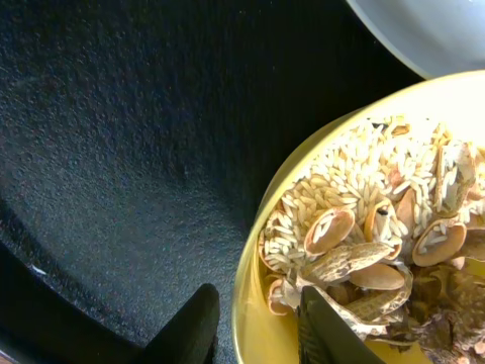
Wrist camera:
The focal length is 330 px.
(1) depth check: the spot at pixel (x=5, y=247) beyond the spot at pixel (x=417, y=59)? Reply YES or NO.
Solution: YES
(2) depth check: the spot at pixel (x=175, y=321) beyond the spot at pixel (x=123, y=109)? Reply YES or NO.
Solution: NO
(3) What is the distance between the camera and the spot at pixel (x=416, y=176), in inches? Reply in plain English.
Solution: The camera is separated from the spot at pixel (x=416, y=176) by 4.1 inches.
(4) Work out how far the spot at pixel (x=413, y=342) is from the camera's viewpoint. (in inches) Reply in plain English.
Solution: The camera depth at the spot at pixel (x=413, y=342) is 4.1 inches.
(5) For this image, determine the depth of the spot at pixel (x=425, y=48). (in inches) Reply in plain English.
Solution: From where the picture was taken, the spot at pixel (x=425, y=48) is about 4.2 inches away.
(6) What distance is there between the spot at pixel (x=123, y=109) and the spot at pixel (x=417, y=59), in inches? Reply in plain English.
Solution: Between the spot at pixel (x=123, y=109) and the spot at pixel (x=417, y=59), the distance is 3.8 inches.
